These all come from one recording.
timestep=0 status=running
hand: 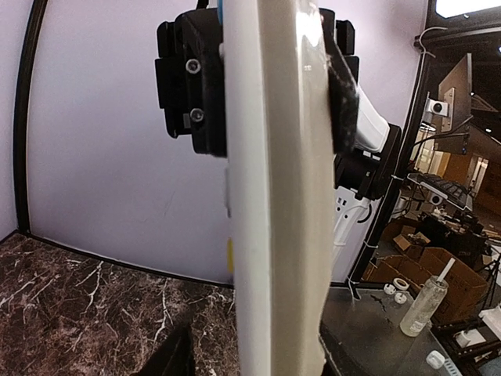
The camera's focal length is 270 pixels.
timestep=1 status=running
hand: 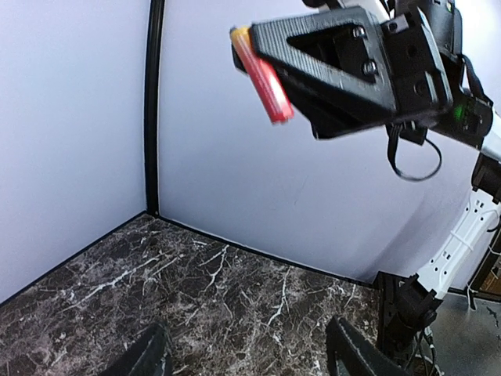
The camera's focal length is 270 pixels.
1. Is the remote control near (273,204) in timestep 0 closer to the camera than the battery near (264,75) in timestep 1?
Yes.
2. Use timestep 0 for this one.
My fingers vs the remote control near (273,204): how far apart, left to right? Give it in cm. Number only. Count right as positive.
+0.3
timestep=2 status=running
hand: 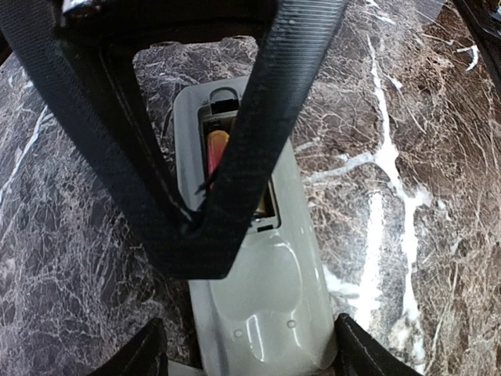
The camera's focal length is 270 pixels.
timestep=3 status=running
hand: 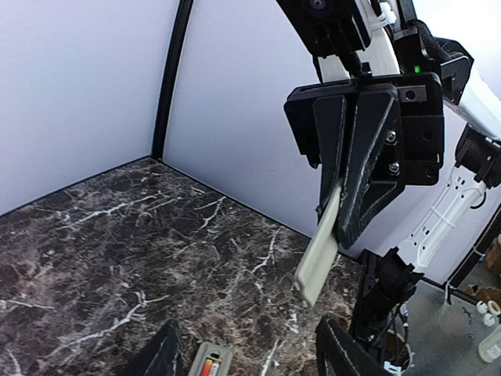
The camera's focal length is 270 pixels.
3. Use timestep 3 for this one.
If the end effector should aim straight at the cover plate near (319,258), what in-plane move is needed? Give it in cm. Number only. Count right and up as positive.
+2.7, +2.2
